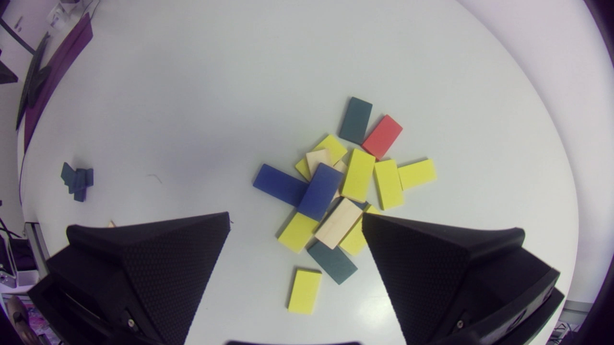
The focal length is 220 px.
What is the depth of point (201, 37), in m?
0.217
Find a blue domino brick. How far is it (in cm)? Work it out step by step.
Pixel: (274, 182)
Edges: (274, 197), (285, 173)
Apparent size = √((285 - 274)² + (197 - 173)²) = 26 px
True size ≈ 2.1 cm
Depth = focal length · true size / apparent size = 220 · 2.1 / 26 = 17.8 cm
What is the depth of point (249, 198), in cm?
18.0
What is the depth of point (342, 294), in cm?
16.3
